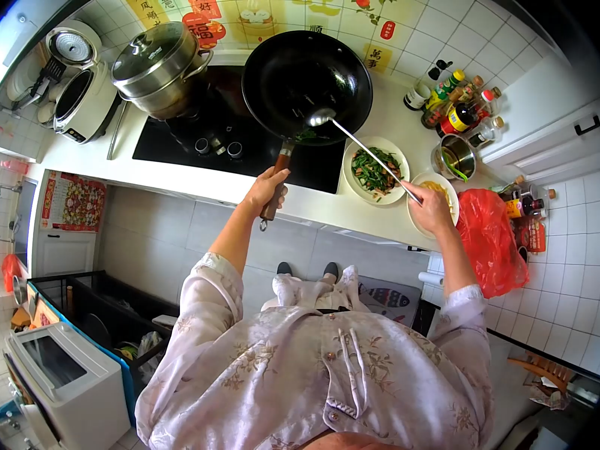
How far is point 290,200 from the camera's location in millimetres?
661

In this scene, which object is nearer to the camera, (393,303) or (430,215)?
(430,215)

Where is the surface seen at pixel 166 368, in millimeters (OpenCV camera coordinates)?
(-151, 165, 194)

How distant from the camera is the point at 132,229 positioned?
1.45 metres

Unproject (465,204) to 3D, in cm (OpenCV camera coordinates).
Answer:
(54.0, -7.1, 60.6)

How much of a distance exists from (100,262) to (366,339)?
7.065 feet

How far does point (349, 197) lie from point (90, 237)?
185.3cm

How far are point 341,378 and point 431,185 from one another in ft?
2.10

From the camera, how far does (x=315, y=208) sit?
2.150 ft

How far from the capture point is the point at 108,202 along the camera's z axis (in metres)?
1.47

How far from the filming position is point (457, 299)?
33.3 centimetres

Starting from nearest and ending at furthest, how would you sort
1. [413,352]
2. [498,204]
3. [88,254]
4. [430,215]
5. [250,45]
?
[413,352]
[430,215]
[498,204]
[250,45]
[88,254]

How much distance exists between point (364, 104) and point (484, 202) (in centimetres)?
48.1

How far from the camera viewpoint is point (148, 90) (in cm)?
44.2

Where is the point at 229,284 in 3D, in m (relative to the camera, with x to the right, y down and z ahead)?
(-0.123, 0.103, 0.380)

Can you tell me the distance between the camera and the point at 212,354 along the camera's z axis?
23.3 cm

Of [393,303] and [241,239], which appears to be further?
[393,303]

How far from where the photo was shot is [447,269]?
0.37 m

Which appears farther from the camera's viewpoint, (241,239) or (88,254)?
(88,254)

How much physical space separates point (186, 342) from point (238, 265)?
0.640 ft

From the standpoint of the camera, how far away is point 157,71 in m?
0.43

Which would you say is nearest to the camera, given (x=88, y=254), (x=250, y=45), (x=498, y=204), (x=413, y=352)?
(x=413, y=352)

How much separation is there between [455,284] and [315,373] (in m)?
0.32
